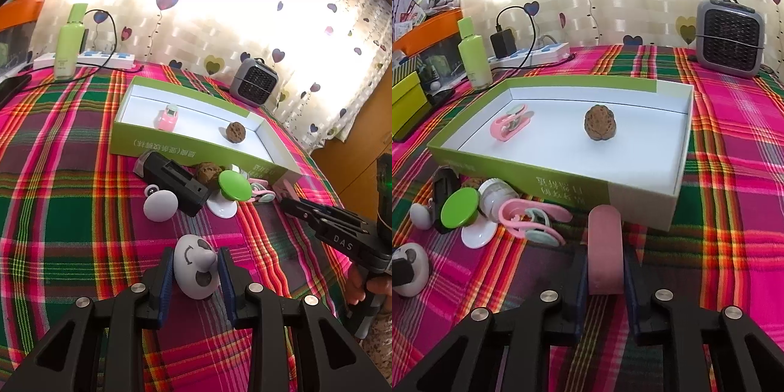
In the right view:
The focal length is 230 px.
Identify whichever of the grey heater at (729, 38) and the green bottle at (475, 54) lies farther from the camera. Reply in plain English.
Farther: the green bottle
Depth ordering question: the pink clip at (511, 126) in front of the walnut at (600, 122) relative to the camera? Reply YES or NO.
NO
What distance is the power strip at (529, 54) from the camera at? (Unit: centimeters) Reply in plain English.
It's about 40.5 cm away.
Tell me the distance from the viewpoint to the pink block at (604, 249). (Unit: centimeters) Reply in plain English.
11.3 cm.
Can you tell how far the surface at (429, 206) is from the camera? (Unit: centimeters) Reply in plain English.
The camera is 18.1 cm from the surface at (429, 206).
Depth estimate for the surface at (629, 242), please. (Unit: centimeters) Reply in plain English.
13.5 cm from the camera.
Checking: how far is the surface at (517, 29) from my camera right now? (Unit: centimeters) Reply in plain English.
Estimated at 49.7 cm.
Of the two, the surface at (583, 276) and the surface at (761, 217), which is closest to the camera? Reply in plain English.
The surface at (583, 276) is the nearer one.
